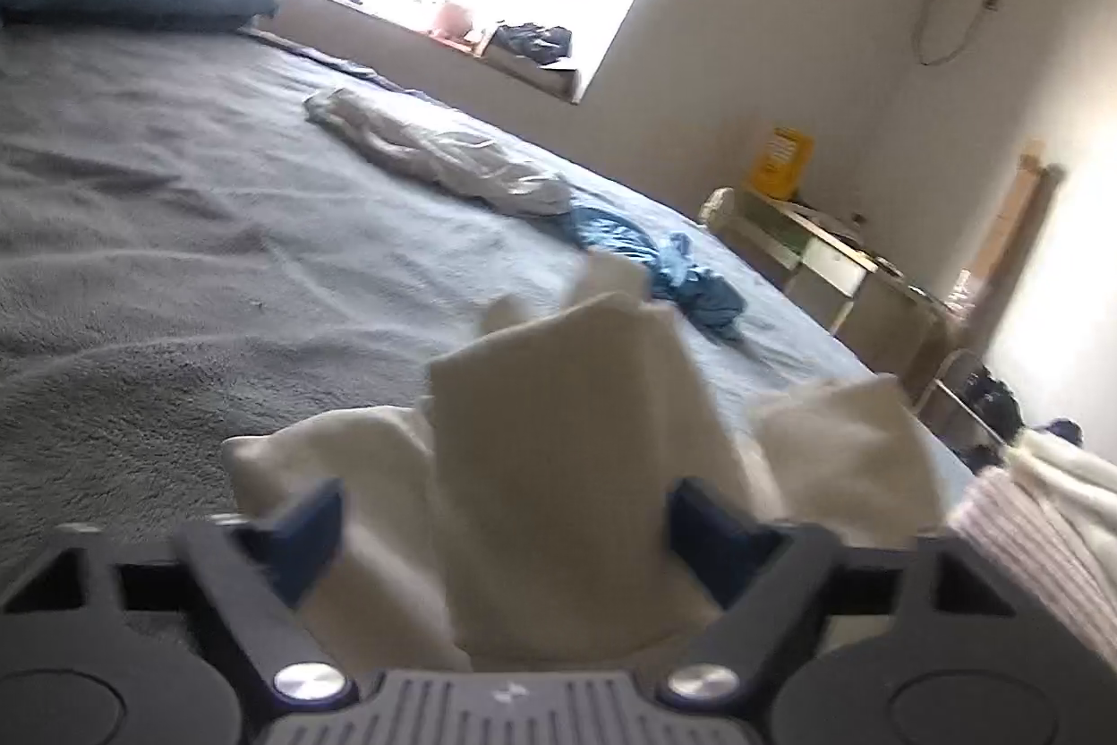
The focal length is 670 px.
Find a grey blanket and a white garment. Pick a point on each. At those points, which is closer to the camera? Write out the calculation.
Grey blanket: pixel (72, 258), depth: about 31.3 cm
White garment: pixel (424, 141), depth: about 81.4 cm
Compare the depths: 31.3 < 81.4
Closer to the camera: grey blanket
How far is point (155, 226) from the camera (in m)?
0.40
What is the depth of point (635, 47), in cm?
220.6
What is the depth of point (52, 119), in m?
0.46
